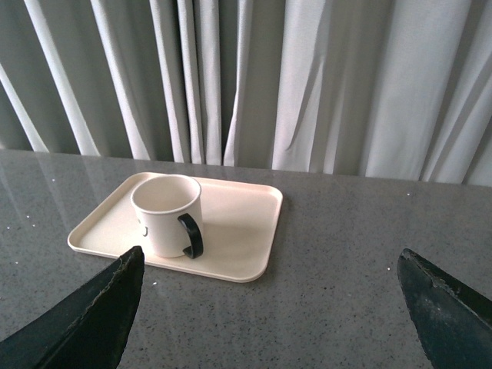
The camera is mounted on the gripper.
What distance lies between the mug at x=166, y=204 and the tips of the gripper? Close to 15.0 inches.
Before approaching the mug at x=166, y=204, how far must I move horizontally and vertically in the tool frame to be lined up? Shift 5.1 inches left and 7.1 inches down.
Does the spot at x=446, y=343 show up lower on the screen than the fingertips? Yes.
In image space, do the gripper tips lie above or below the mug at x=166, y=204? The gripper tips appear below the mug at x=166, y=204 in the photo.
